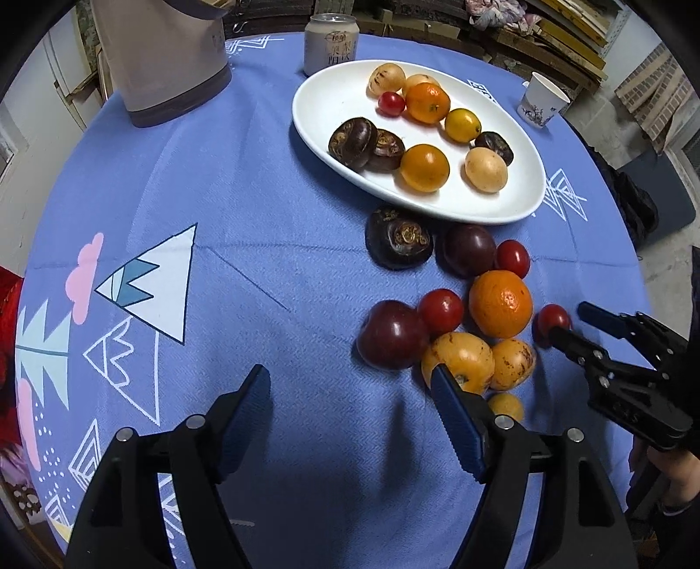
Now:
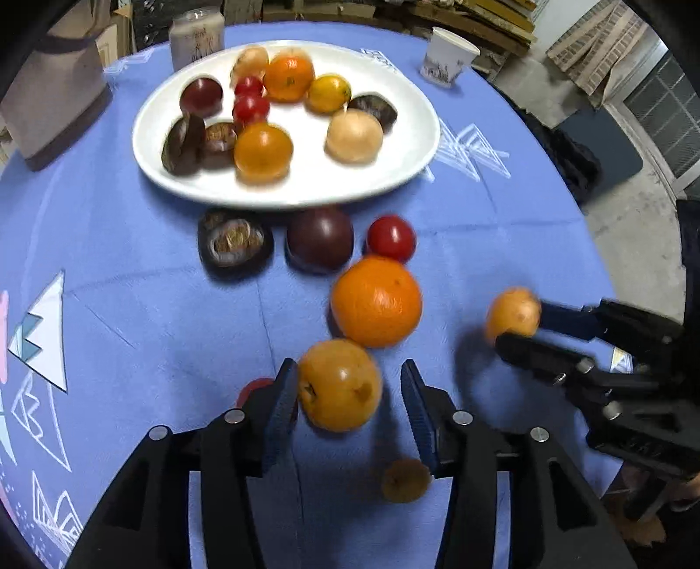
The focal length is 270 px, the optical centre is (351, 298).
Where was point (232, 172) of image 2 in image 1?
[392, 177]
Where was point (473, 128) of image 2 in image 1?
[560, 173]
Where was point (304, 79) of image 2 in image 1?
[444, 108]
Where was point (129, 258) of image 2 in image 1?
[287, 229]
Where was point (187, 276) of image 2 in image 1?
[352, 256]
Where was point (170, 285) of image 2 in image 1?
[334, 261]
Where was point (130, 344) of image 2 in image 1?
[284, 306]
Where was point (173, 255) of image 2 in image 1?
[338, 236]
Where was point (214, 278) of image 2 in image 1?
[379, 263]
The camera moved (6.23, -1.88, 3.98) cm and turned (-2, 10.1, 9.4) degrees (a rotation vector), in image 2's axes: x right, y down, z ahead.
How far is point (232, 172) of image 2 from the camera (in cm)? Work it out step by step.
Same point in image 1: (392, 177)
Lens distortion: too large to triangulate
Depth ≈ 15.9 cm
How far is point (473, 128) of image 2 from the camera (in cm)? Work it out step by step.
Same point in image 1: (560, 173)
Lens distortion: too large to triangulate
Depth ≈ 26.5 cm
